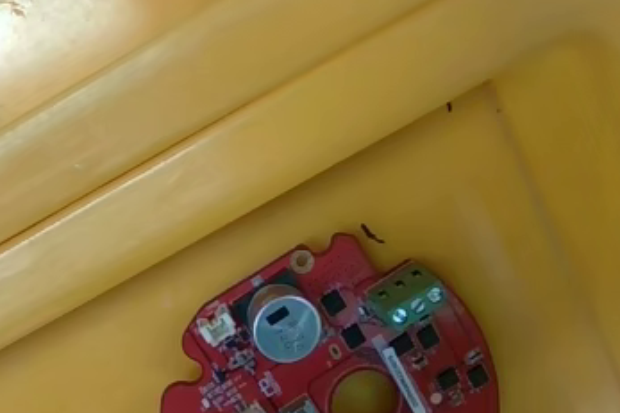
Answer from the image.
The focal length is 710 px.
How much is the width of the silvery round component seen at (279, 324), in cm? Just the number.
1.8

